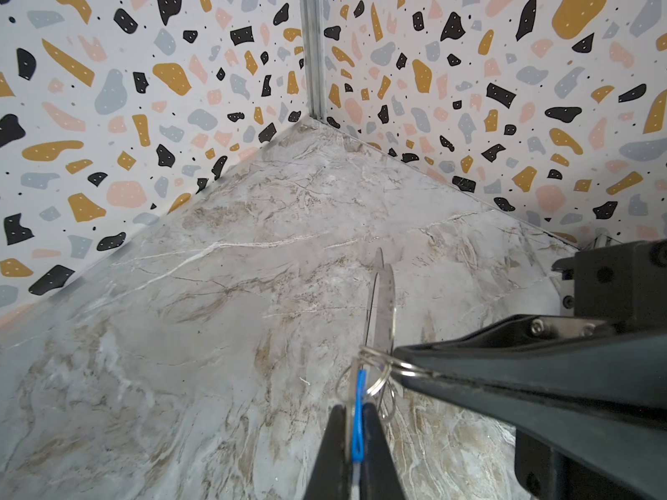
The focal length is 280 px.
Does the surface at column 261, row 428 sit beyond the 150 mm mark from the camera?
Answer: yes
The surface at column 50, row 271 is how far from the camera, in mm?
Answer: 486
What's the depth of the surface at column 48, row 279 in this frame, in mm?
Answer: 490
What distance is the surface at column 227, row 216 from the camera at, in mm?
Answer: 577
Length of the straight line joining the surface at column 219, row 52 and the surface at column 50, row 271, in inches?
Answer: 18.0
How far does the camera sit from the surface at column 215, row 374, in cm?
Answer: 40.7
